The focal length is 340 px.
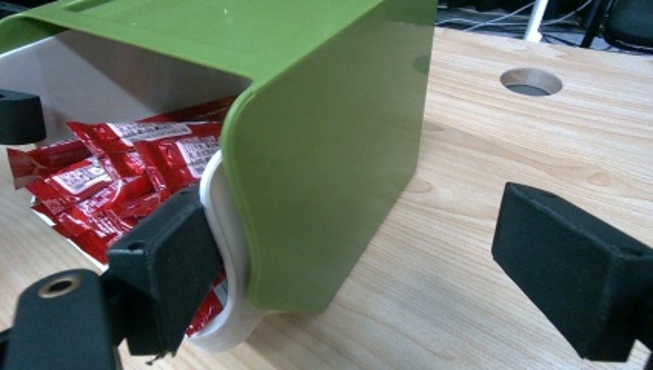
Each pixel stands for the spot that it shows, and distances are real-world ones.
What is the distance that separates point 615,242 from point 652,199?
0.637ft

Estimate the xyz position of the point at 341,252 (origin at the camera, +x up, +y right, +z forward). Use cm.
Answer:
(-3.2, 0.7, 15.8)

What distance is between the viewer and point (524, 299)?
164 millimetres

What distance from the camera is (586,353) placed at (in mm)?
67

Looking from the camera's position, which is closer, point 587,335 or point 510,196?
point 587,335

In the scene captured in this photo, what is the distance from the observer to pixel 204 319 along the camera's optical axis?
4.09 inches

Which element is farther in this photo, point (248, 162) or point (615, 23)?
point (615, 23)

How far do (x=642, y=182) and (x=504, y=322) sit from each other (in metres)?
0.141

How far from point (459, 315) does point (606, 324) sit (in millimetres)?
106

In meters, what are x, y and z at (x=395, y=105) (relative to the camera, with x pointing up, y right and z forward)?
(0.036, 0.032, 0.153)

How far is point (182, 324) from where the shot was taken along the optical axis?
0.230 feet

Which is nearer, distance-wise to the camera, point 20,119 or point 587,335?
point 587,335

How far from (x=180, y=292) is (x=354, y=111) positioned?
8.2 centimetres

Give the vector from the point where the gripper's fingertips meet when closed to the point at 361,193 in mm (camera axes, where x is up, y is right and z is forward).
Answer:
(2, 7, 42)

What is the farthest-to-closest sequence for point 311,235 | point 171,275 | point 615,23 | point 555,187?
point 615,23 → point 555,187 → point 311,235 → point 171,275

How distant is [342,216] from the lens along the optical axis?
0.146 m

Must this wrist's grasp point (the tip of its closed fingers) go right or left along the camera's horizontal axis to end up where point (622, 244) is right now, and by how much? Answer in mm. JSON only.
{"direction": "right", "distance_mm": 48}

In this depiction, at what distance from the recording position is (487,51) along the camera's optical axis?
1.139 ft

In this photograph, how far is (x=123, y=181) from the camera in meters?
0.143

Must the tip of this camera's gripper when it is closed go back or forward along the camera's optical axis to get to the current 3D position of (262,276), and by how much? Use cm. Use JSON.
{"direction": "back", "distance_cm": 1.8}

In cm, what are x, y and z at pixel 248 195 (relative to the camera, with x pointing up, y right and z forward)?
(-0.3, -2.0, 8.5)

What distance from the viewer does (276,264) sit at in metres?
0.106

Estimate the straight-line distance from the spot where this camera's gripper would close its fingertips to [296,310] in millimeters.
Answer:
56

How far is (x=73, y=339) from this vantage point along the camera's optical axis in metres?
0.047

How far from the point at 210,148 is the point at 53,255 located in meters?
0.152

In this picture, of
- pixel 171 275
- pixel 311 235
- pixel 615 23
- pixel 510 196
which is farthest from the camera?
pixel 615 23
